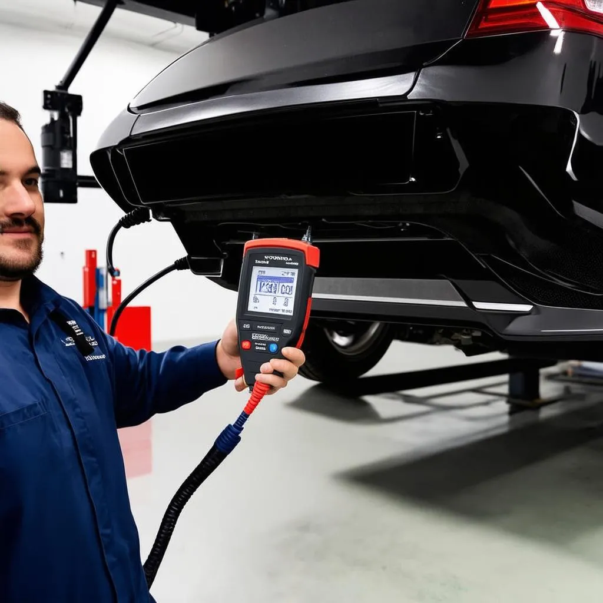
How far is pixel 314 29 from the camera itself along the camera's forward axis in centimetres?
133

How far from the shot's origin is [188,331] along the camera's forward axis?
5406 millimetres

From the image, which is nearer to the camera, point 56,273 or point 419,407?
point 419,407

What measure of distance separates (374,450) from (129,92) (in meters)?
3.98

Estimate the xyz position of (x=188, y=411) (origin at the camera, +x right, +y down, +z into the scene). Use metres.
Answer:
(-0.47, 0.46, 2.70)

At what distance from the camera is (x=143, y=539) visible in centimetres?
150

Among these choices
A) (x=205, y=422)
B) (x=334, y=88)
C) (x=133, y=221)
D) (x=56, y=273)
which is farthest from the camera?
(x=56, y=273)

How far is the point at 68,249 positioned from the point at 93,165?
3.27 meters

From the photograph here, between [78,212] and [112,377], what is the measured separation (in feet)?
13.4

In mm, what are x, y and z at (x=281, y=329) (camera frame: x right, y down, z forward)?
(-29, 39, 921)

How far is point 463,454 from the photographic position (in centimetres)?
215

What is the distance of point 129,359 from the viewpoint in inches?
41.9

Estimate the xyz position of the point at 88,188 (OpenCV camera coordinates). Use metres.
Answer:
(-1.58, -0.84, 4.85)

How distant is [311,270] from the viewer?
0.94 m

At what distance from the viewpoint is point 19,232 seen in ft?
2.85

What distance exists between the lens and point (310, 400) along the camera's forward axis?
9.34 ft

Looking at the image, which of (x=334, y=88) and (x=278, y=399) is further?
(x=278, y=399)

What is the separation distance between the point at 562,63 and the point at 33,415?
3.15ft

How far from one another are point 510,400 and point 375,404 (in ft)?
1.94

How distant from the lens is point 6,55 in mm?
4418

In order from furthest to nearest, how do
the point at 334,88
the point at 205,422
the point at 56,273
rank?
1. the point at 56,273
2. the point at 205,422
3. the point at 334,88

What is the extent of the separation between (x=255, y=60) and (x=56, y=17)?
12.7 ft
